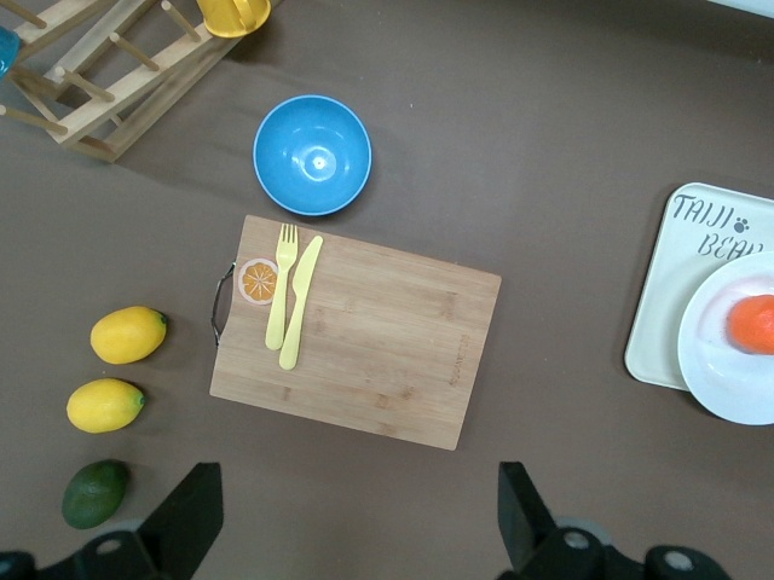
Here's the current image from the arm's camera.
Tell me the width of the cutting board at (363, 351) in the real world.
[a] 32.3 centimeters
[b] 67.9 centimeters
[a]

I'd like the distance from the camera to the cutting board at (363, 351).
[a] 17.4 centimeters
[b] 110.5 centimeters
[c] 59.7 centimeters
[d] 32.3 centimeters
[c]

